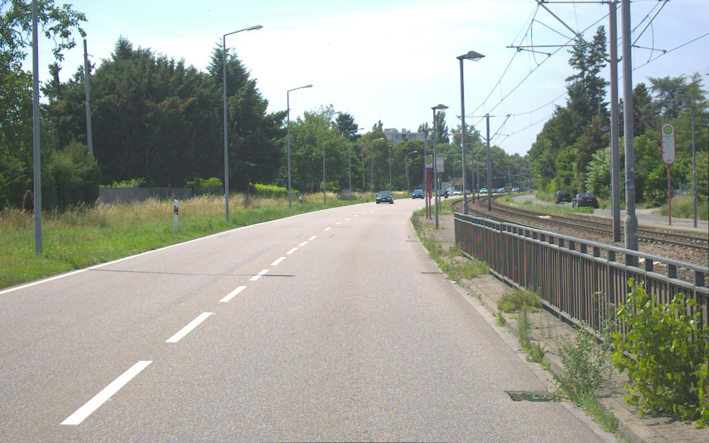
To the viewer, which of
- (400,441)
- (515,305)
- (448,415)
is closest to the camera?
(400,441)

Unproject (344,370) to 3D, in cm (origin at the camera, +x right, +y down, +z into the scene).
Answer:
(-7, 128, 1066)

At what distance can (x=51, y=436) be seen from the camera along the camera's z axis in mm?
7694

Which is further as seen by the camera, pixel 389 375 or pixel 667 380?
pixel 389 375

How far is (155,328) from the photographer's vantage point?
1340 centimetres

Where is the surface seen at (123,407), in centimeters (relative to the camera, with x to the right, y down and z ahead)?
(-157, 130, 873)

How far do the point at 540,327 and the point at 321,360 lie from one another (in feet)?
8.66

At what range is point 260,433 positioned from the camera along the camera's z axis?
25.6ft

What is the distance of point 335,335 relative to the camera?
12934mm

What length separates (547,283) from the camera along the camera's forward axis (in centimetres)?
1561

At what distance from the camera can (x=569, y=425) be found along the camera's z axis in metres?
8.28

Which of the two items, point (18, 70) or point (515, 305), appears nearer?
point (515, 305)

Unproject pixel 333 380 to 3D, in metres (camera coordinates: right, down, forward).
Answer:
(-0.15, 1.30, 10.14)

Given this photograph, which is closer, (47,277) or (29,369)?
(29,369)

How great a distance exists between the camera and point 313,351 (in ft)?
38.7

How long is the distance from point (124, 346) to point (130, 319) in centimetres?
234

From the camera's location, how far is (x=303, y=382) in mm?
9939

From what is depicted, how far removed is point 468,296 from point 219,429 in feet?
32.4

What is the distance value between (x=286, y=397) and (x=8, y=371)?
2.60 meters

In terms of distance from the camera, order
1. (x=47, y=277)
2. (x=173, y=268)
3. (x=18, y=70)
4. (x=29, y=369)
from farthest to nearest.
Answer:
(x=18, y=70)
(x=173, y=268)
(x=47, y=277)
(x=29, y=369)

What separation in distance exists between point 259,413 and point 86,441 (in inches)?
57.2

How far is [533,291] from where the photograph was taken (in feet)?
50.2

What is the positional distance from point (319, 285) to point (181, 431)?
37.4ft
